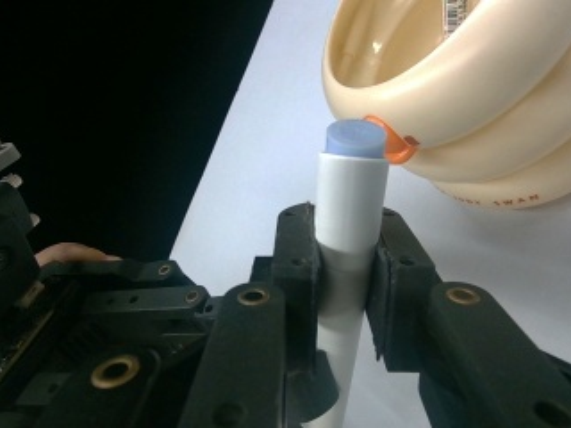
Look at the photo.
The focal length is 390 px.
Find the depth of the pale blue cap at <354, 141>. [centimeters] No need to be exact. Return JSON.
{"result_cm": 8}
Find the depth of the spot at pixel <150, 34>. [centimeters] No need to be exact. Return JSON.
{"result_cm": 100}
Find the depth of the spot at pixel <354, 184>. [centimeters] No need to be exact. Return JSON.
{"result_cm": 8}
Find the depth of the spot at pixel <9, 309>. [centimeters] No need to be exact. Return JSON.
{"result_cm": 14}
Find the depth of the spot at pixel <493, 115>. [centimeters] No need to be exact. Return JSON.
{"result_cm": 11}
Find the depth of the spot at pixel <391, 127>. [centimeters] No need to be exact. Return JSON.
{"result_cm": 12}
